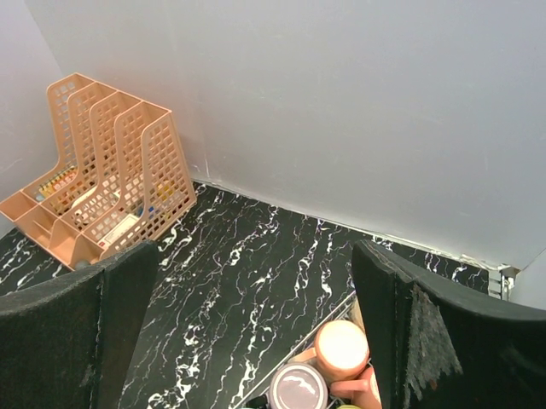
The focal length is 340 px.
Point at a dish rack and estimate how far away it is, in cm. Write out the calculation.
Position in the image: (131, 208)
Opposite edges: (70, 268), (141, 98)
Size in the image = √((141 − 70)² + (268 − 98)²) = 184 px
Real size ≈ 39.8 cm
Depth = focal length × real size / size in the image = 340 × 39.8 / 184 = 73.5 cm
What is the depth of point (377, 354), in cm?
11.9
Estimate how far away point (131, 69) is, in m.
0.785
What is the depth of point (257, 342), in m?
0.644
